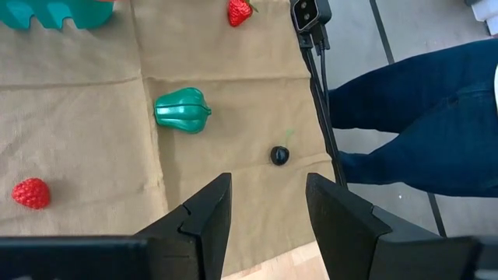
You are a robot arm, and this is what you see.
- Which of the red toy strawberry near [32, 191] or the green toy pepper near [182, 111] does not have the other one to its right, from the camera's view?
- The green toy pepper.
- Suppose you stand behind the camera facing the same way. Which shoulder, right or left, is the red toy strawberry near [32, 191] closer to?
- Left.
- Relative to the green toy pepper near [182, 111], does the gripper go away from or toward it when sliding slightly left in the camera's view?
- Toward.
